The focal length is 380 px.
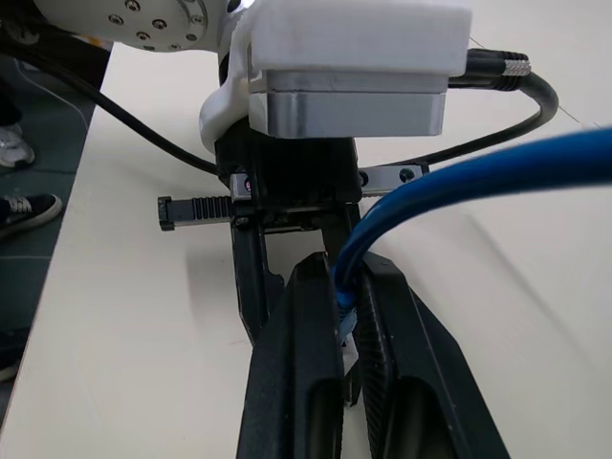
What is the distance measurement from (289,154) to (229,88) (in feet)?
0.09

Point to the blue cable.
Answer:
(478, 177)

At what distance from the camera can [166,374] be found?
150 mm

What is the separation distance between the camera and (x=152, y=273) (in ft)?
0.59

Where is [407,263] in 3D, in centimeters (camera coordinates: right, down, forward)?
(5.6, 1.7, 19.9)

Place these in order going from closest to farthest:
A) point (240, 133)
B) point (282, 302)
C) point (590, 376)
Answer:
point (282, 302), point (240, 133), point (590, 376)

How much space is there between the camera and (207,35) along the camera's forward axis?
162 mm

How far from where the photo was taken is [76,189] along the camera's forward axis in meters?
0.21

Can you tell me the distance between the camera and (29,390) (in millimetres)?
144

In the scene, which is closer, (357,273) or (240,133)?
(357,273)

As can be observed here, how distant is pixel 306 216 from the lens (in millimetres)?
139

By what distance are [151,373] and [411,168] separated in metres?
0.13

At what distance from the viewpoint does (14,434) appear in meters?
0.13

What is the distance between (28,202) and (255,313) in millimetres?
1072

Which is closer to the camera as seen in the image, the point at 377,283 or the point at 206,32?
the point at 377,283

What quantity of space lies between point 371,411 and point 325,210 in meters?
0.08

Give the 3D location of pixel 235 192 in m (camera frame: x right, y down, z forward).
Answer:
(-0.023, -0.013, 0.131)

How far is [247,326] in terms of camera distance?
0.424 feet
